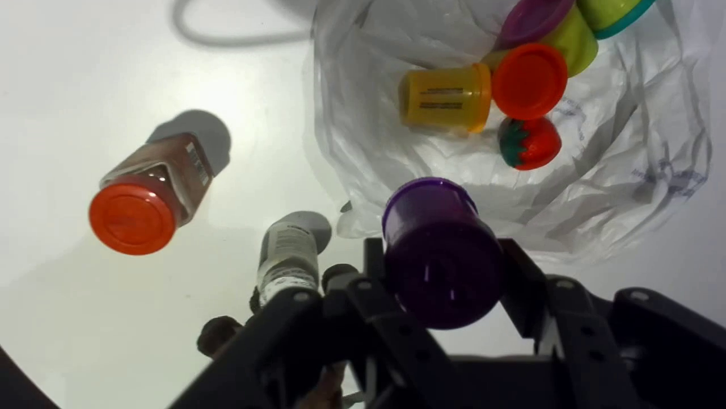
Which is closer: pixel (136, 209), pixel (63, 121)?
1. pixel (63, 121)
2. pixel (136, 209)
2. pixel (136, 209)

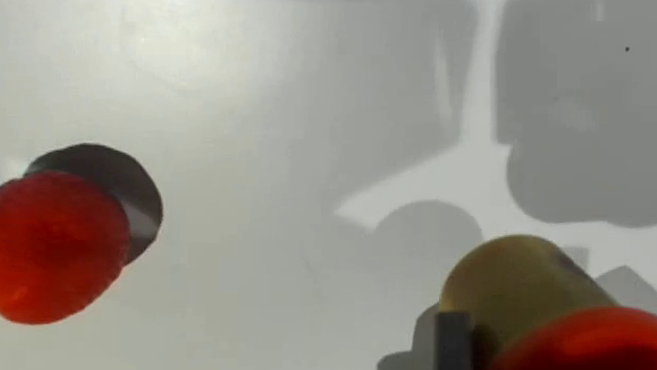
Which is closer: pixel (506, 241), pixel (2, 86)?
1. pixel (506, 241)
2. pixel (2, 86)
1. pixel (506, 241)

